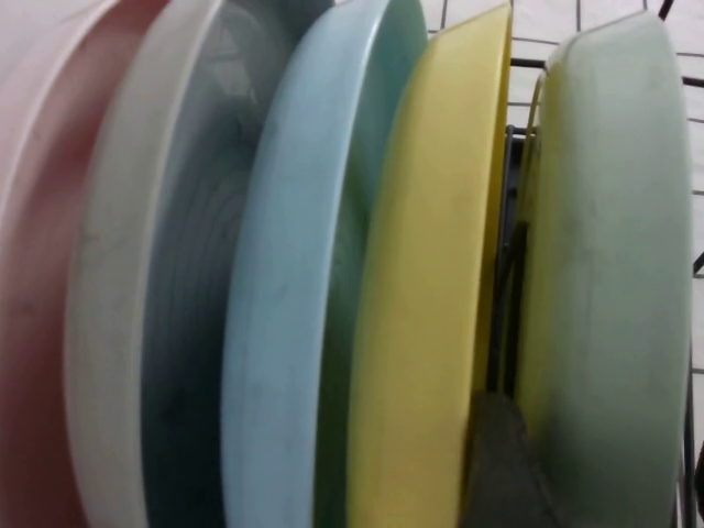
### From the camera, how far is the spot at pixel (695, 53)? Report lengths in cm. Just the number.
38

